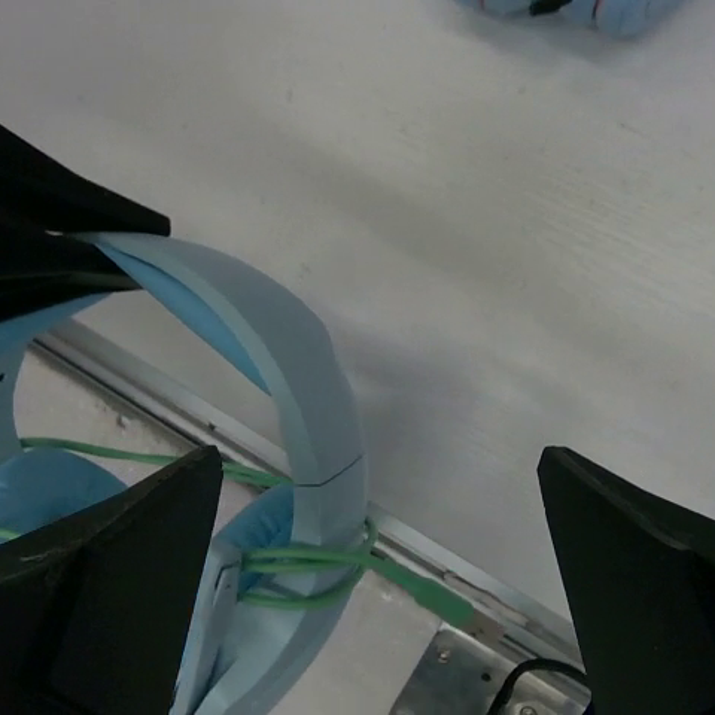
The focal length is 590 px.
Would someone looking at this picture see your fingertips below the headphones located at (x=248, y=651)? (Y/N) N
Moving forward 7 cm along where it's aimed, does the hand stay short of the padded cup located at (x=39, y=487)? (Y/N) N
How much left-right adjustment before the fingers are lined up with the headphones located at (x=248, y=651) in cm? Left by 4.3 cm
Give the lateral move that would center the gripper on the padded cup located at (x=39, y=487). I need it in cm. Left by 14.2 cm
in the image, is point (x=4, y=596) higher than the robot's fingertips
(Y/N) N
